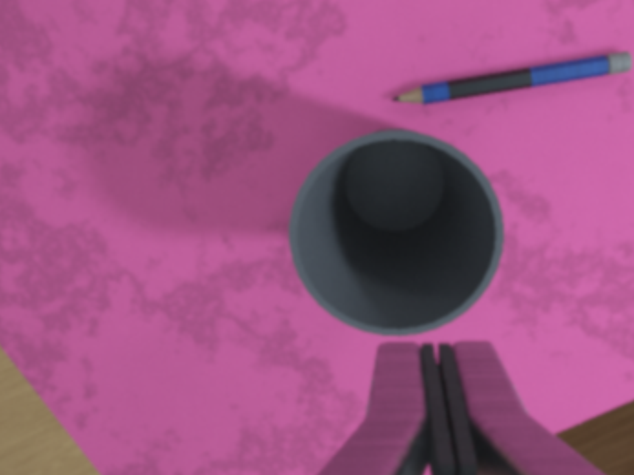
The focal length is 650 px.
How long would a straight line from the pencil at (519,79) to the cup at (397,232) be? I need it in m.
0.093

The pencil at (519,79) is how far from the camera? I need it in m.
0.291

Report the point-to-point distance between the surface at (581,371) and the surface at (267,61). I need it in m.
0.230

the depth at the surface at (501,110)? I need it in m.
0.305

